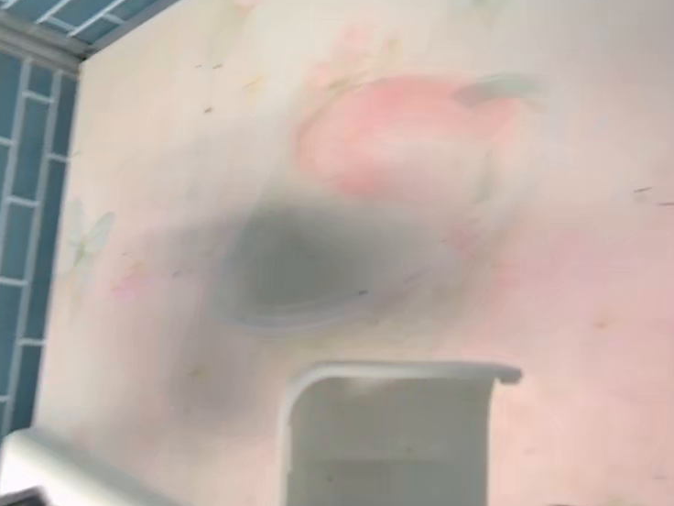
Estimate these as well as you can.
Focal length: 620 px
**Question:** Estimate how far from the lens the spot at (486, 462) is.
**Answer:** approximately 10.6 cm

**Question:** How far do you reckon the spot at (486, 462) is from the spot at (52, 98)?
**Answer:** approximately 78.0 cm

**Question:** Can you see whether the spot at (174, 313) or the spot at (52, 98) is farther from the camera?
**Answer:** the spot at (52, 98)

**Question:** Out of the spot at (542, 404) and the spot at (399, 102), which is closer in?
**Answer:** the spot at (542, 404)

**Question:** Depth reading at the spot at (551, 130)?
**Answer:** approximately 32.3 cm

